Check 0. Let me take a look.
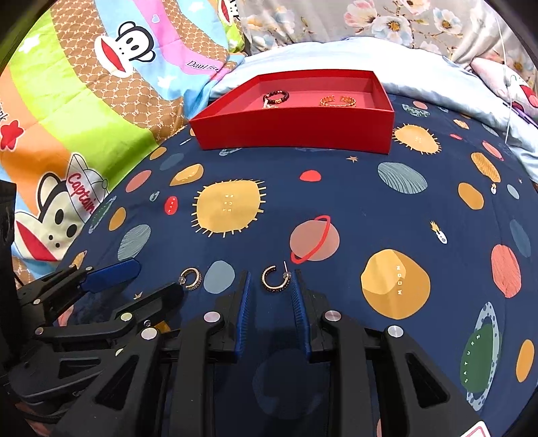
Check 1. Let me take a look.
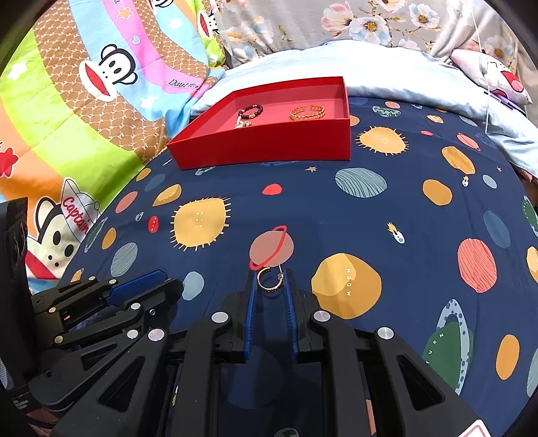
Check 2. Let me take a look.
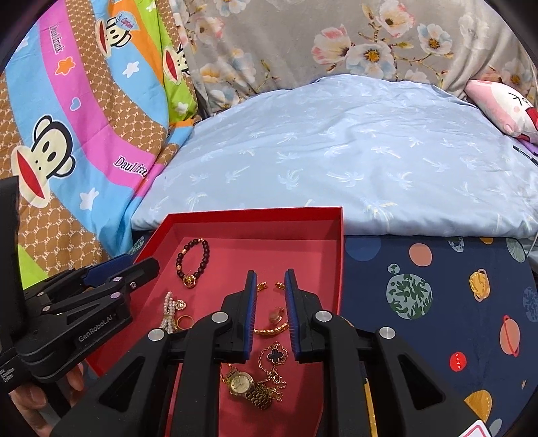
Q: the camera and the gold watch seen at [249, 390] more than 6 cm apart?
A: yes
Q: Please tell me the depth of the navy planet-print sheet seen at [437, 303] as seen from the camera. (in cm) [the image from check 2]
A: 14.2 cm
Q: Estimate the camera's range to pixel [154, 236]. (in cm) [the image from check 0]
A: 18.0 cm
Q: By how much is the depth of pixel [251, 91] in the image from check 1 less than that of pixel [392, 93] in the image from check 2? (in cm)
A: 17.7 cm
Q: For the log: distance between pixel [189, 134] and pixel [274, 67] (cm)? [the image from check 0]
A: 31.6 cm
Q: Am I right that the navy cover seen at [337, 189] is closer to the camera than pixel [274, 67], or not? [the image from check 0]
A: yes
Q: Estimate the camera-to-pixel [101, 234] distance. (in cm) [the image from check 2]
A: 29.6 cm
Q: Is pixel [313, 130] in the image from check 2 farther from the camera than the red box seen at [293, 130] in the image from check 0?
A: yes
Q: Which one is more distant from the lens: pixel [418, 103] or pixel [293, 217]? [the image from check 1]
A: pixel [418, 103]
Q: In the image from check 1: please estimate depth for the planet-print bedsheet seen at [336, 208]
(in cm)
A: 16.8 cm
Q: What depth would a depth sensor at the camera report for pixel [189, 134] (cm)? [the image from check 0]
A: 33.3 cm
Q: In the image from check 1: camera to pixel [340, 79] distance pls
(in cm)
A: 30.5 cm
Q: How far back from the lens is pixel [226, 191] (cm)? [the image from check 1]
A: 22.2 cm
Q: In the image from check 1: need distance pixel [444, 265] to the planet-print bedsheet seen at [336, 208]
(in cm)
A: 10.1 cm
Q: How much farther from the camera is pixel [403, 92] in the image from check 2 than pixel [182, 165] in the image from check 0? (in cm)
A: 28.5 cm
